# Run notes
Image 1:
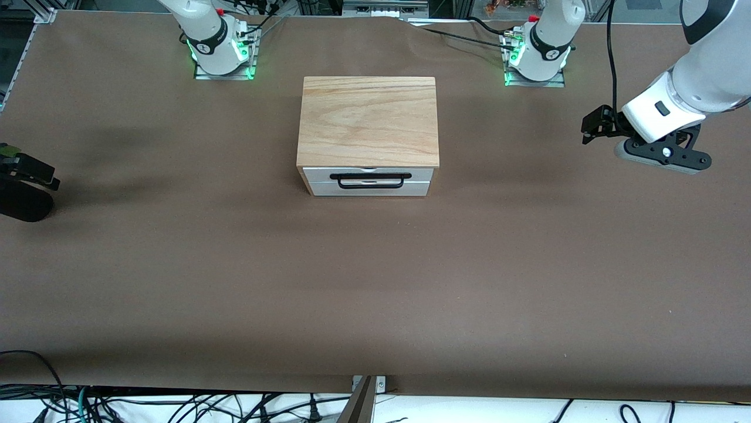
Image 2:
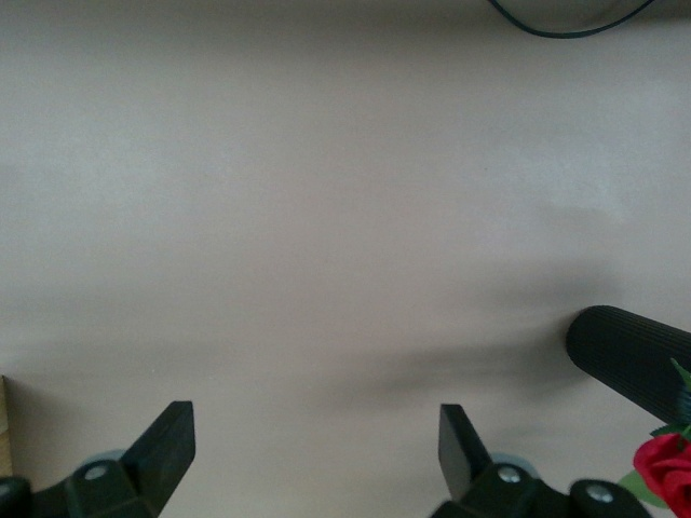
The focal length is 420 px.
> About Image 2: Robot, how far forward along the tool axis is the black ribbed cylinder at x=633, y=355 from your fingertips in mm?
258 mm
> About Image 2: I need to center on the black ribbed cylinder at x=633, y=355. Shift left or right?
right
